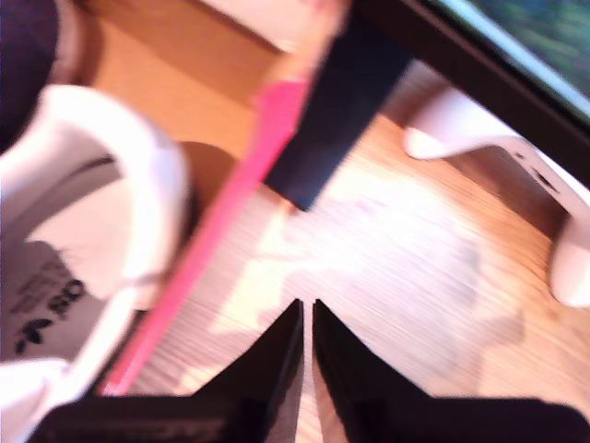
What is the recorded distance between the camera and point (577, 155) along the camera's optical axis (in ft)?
0.463

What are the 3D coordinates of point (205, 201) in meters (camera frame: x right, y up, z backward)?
(-0.051, 0.011, -0.224)

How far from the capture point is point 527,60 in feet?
0.434

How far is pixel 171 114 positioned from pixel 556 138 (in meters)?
0.179

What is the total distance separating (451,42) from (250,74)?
9.5 cm

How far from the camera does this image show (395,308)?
243 millimetres

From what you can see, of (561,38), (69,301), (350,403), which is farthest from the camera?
(69,301)

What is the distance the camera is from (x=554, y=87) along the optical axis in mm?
131

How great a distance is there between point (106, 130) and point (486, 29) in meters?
0.122

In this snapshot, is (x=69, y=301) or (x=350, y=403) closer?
(x=350, y=403)

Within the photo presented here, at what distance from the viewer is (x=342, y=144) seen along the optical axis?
0.834 feet

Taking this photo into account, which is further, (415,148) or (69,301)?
(415,148)

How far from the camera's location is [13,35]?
181mm

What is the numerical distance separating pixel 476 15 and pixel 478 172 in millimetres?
164

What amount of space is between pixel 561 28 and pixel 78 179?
0.208m

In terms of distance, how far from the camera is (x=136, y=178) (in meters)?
0.132

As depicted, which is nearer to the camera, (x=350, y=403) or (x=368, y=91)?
(x=350, y=403)

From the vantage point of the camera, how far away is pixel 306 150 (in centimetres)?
24.6

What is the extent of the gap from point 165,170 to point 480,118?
0.182 metres

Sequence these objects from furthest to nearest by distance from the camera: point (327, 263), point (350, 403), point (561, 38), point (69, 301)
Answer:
point (327, 263) > point (69, 301) > point (561, 38) > point (350, 403)

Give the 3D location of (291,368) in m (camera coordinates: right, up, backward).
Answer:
(-0.002, -0.034, -0.098)

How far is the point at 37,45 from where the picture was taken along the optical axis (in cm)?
19.2

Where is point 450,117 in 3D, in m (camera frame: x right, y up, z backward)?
(0.086, 0.060, -0.241)
